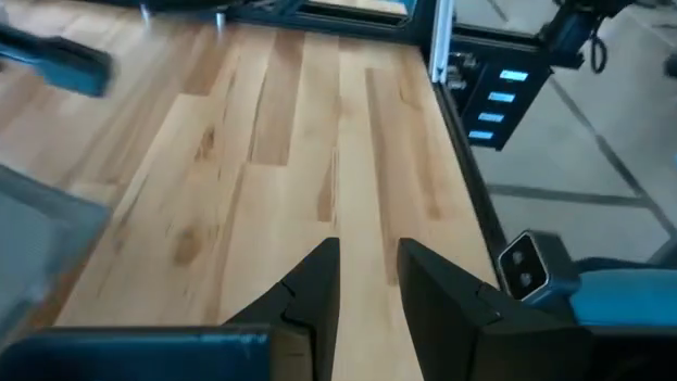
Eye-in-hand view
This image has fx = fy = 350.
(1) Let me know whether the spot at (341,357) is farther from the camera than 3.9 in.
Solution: Yes.
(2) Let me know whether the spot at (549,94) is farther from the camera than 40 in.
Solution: Yes.
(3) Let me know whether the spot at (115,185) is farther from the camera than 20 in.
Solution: No.
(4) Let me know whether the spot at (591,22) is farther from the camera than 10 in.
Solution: Yes.
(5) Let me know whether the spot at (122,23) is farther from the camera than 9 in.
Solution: Yes.
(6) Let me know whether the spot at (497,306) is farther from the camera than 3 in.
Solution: No.
